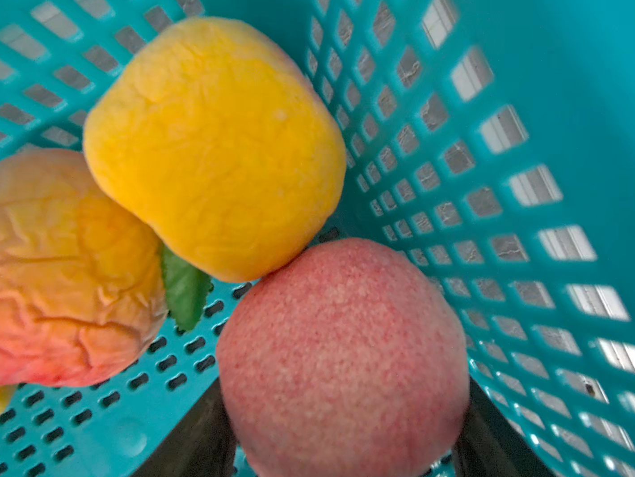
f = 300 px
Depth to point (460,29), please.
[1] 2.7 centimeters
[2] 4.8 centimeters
[2] 4.8 centimeters
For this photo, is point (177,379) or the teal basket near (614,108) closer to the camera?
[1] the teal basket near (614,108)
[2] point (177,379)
[1] the teal basket near (614,108)
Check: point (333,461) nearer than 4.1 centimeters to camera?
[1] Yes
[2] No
[2] No
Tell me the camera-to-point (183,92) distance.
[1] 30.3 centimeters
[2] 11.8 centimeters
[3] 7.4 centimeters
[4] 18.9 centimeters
[3] 7.4 centimeters
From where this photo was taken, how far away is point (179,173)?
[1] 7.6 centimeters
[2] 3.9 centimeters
[1] 7.6 centimeters
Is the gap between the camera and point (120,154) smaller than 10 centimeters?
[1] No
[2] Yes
[2] Yes
